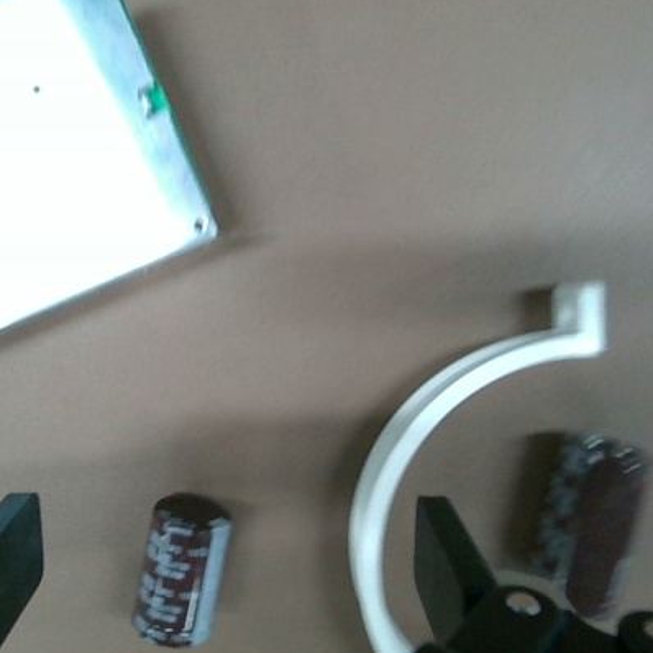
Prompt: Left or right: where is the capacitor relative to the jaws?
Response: Left

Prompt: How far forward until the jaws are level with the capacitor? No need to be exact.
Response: 60 mm

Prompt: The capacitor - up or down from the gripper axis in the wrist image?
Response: Down

